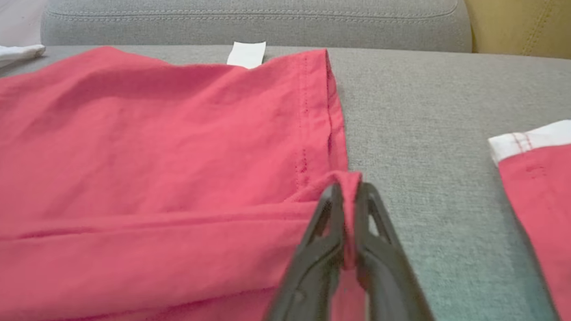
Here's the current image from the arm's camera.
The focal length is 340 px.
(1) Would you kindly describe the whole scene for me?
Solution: A gripper with dark fingers is pinching a fold of pinkish-red fabric that lies on a grey upholstered surface. Another piece of red material with a white edge is on the right, and a small white tag sticks out behind the fabric. Part of a mustard-yellow surface shows in the upper right corner.
(2) Can you tell how far the surface at (353, 154) is from the camera?
Solution: 17.4 cm
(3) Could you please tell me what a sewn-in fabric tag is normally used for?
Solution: Showing brand, size or care information.
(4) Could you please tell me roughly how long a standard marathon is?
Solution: About 42.2 kilometres.
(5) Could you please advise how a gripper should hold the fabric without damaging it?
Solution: Pinch it gently and avoid snagging.
